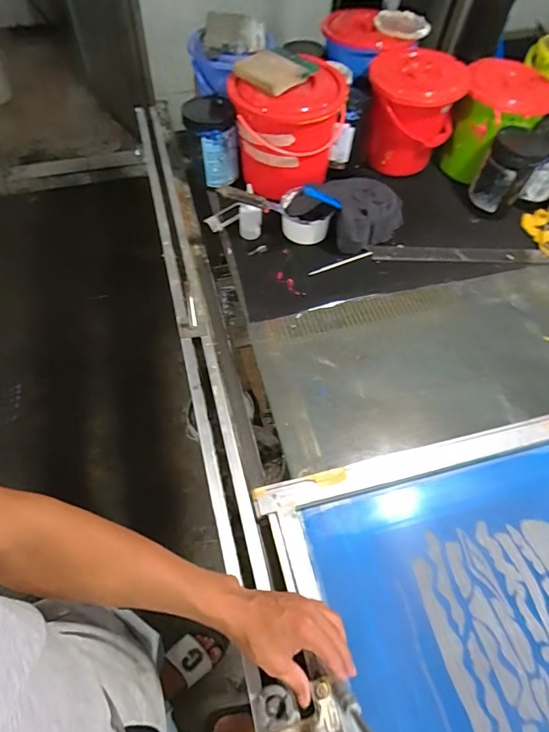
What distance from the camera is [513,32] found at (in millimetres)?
1449

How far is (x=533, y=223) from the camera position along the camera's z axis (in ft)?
3.043

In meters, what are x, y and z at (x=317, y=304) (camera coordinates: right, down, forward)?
(0.082, -0.118, 0.814)

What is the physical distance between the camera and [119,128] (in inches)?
86.38

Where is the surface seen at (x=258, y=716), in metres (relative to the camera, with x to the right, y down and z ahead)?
(-0.017, 0.373, 0.451)

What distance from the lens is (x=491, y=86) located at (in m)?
0.878

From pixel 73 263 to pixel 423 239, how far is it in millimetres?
1496

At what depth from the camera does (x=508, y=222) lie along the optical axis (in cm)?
93.6

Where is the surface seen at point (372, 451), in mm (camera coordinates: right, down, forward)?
(152, 133, 655)

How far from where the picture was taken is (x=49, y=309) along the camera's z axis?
1.769m

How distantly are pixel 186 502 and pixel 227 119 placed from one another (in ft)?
3.641

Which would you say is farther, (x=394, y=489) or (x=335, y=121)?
(x=335, y=121)

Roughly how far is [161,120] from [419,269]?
74.5 centimetres

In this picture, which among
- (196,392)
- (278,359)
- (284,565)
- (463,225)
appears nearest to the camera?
(284,565)

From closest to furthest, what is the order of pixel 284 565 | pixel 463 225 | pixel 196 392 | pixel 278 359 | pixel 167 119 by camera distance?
pixel 284 565 < pixel 196 392 < pixel 278 359 < pixel 463 225 < pixel 167 119

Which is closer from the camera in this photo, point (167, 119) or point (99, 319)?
point (167, 119)

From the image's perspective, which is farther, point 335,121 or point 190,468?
point 190,468

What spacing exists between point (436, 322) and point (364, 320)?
132mm

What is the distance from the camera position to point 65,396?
151.3 centimetres

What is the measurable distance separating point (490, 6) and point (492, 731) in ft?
4.432

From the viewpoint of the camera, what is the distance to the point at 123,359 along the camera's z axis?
5.381 ft

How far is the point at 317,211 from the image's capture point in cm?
82.5

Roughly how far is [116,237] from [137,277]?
200 millimetres
